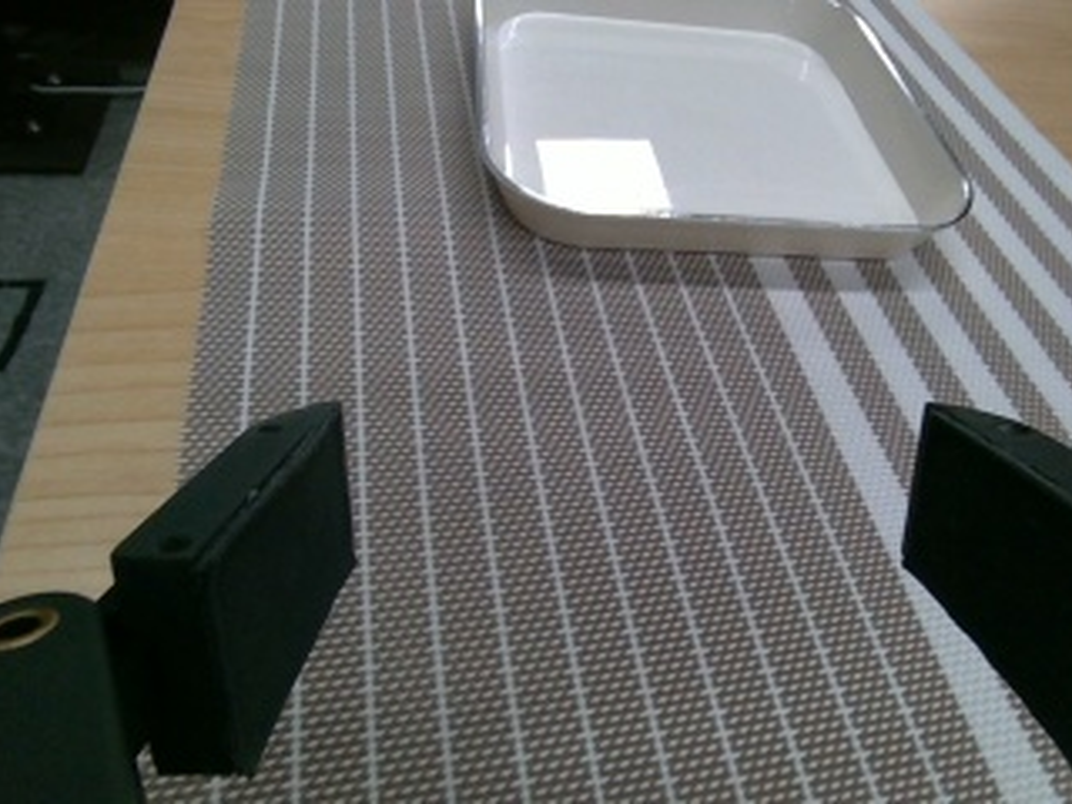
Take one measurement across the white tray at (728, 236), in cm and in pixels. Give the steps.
Real size: about 15.4 cm
Edge pixels: (484, 128), (932, 128)
Size in the image = 932 - 484 = 448 px
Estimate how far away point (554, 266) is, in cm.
20.5
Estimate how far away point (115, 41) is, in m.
1.237
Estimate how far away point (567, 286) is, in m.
0.201
